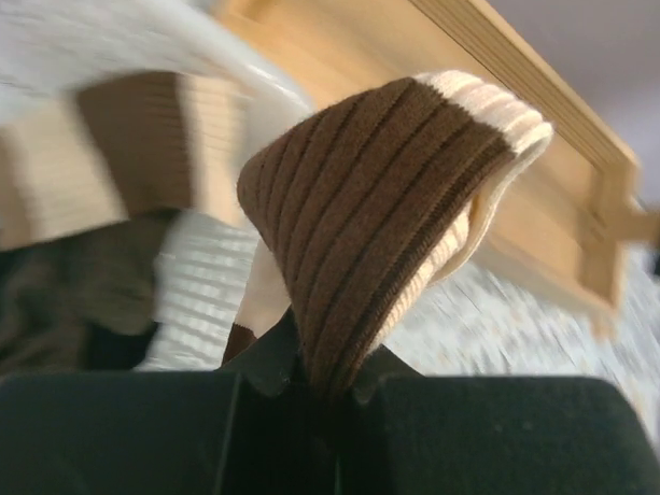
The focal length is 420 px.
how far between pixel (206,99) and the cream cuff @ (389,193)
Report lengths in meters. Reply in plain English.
Close to 0.19m.
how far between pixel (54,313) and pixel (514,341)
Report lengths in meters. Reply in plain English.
Close to 0.47m.
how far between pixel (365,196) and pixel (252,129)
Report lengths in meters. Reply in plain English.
Close to 0.21m.
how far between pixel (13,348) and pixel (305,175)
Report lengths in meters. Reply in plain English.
Close to 0.23m.
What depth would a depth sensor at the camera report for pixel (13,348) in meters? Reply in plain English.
Its depth is about 0.22m.
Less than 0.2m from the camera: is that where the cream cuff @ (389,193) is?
yep
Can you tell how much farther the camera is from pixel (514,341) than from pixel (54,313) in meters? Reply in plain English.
The gap is 0.28m.
